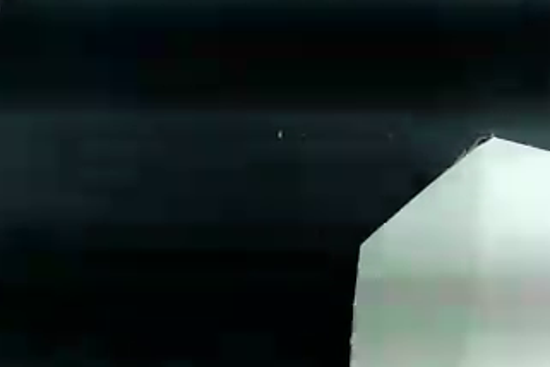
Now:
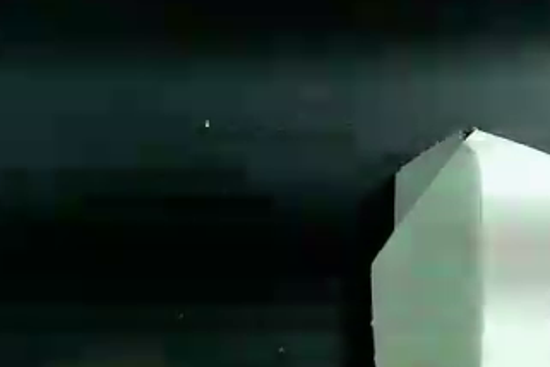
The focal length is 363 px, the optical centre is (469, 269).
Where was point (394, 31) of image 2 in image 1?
[443, 57]
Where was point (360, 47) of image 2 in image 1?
[409, 75]
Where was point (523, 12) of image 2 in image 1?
out of view
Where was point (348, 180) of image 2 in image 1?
[391, 195]
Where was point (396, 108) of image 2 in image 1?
[440, 130]
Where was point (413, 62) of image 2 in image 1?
[461, 85]
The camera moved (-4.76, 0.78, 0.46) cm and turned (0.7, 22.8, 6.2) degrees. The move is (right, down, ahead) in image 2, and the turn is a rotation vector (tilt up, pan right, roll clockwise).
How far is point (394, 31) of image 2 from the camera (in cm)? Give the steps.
In image 1: (443, 57)
Lens distortion: too large to triangulate
Estimated depth ~ 12.7 cm
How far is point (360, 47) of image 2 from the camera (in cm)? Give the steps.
In image 1: (409, 75)
Lens distortion: too large to triangulate
Estimated depth ~ 11.8 cm
